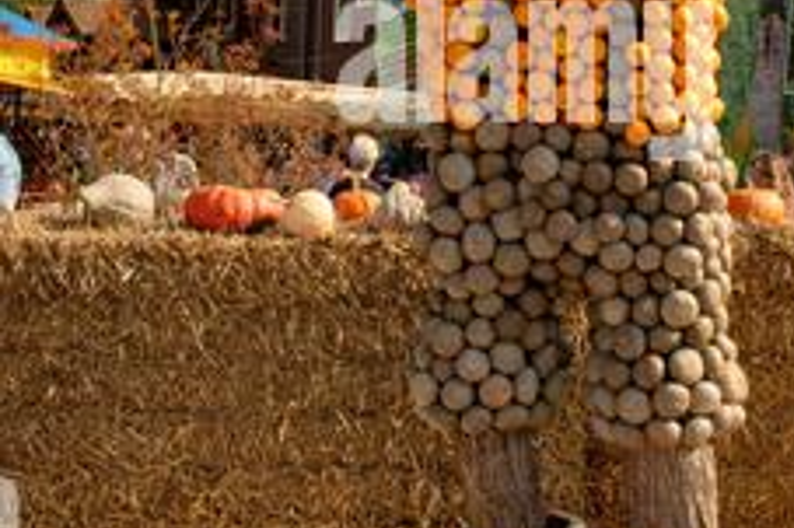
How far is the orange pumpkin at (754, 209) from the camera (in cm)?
394.3
